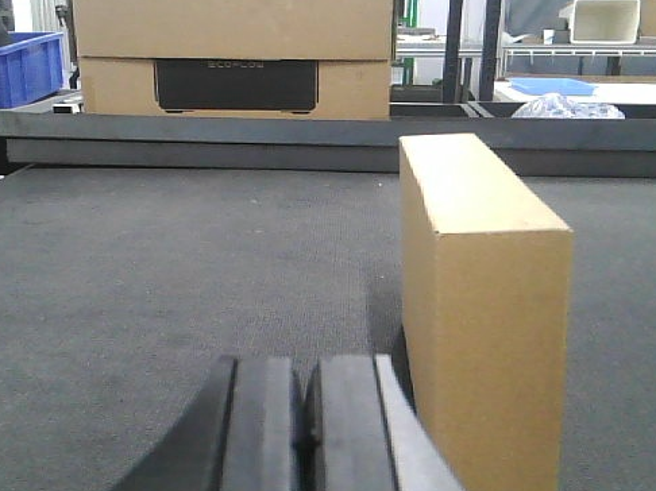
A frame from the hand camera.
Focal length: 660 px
Q: What's the depth to the spot at pixel [276, 228], in mm? Format: JSON
A: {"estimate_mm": 741}
Q: Identify whichever of the spot at pixel [568, 197] and the spot at pixel [338, 270] lies farther from the camera. Format: JSON
A: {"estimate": "spot at pixel [568, 197]"}
Q: Is the spot at pixel [343, 478] farther from the camera than the spot at pixel [513, 229], or is it the other way around? Format: JSON
A: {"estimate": "spot at pixel [513, 229]"}
Q: depth check: the spot at pixel [68, 370] vs the spot at pixel [451, 194], which is farther
Format: JSON
A: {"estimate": "spot at pixel [68, 370]"}
